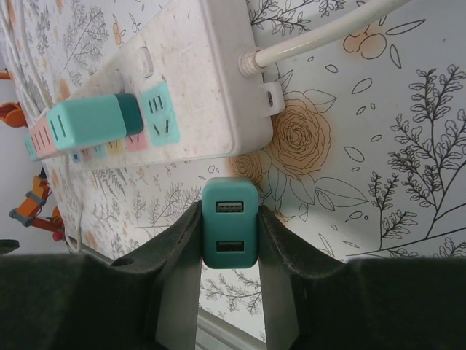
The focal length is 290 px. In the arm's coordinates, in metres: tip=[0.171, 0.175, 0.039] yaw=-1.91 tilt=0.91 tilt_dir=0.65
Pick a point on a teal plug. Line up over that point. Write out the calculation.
Teal plug: pixel (229, 236)
Spot straight below the gripper: (267, 193)
Gap right in the picture ≈ 0.014 m (as if seen from straight overhead; perspective puts the point's pixel left of the landing spot)
Gap up in the picture ≈ -0.001 m
Picture right, in the arm's axes = (cos(yaw), sin(yaw)) = (cos(-1.91), sin(-1.91)) = (-0.333, -0.943)
Picture up, in the arm's axes = (-sin(yaw), cos(yaw)) = (0.943, -0.333)
Move = gap right × picture right + gap up × picture up = 0.014 × (-0.333, -0.943) + (-0.001) × (0.943, -0.333) = (-0.006, -0.013) m
Goal = tip + move = (0.171, 0.175) + (-0.006, -0.013) = (0.165, 0.162) m
Length of the move = √((-0.006)² + (-0.013)²) = 0.014 m
Already lined up (within 0.02 m)? 0.014 < 0.02, so yes
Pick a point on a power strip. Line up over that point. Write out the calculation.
Power strip: pixel (197, 87)
Spot straight below the gripper: (267, 193)
Gap right in the picture ≈ -0.020 m
Gap up in the picture ≈ 0.061 m
Picture right, in the arm's axes = (cos(yaw), sin(yaw)) = (cos(-1.91), sin(-1.91)) = (-0.333, -0.943)
Picture up, in the arm's axes = (-sin(yaw), cos(yaw)) = (0.943, -0.333)
Move = gap right × picture right + gap up × picture up = -0.020 × (-0.333, -0.943) + 0.061 × (0.943, -0.333) = (0.064, -0.001) m
Goal = tip + move = (0.171, 0.175) + (0.064, -0.001) = (0.235, 0.174) m
Length of the move = √(0.064² + (-0.001)²) = 0.064 m
Already lined up (within 0.02 m)? 0.064 ≥ 0.02, so no
